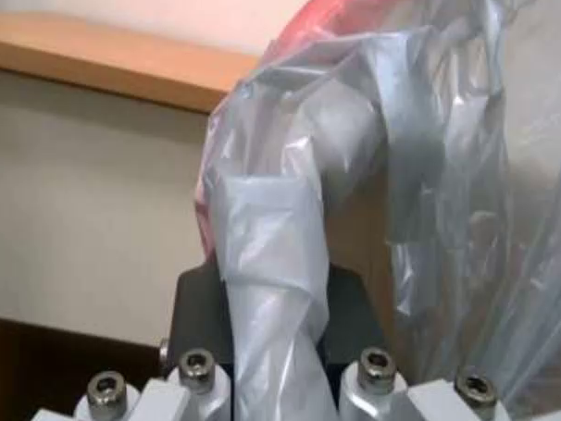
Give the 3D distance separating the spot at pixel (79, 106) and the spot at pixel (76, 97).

approximately 0.5 centimeters

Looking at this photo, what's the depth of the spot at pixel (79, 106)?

approximately 28.6 centimeters

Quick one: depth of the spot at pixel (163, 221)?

approximately 30.9 centimeters

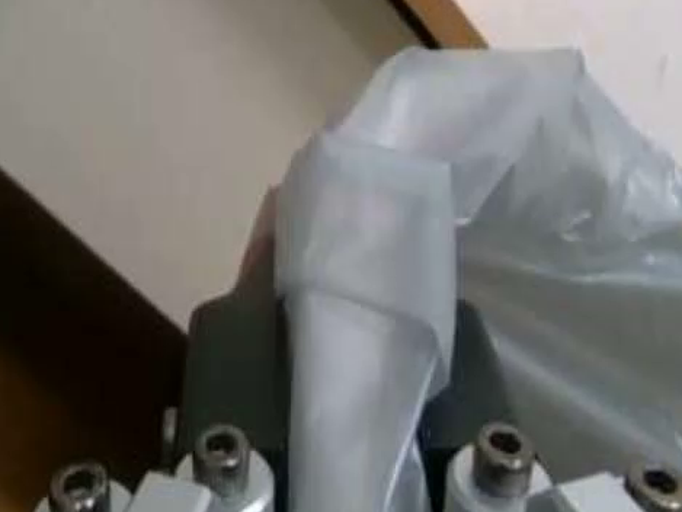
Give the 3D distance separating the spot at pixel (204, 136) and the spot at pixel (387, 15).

approximately 7.8 centimeters

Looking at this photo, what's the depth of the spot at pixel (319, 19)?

approximately 26.7 centimeters

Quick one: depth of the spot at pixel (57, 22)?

approximately 25.4 centimeters

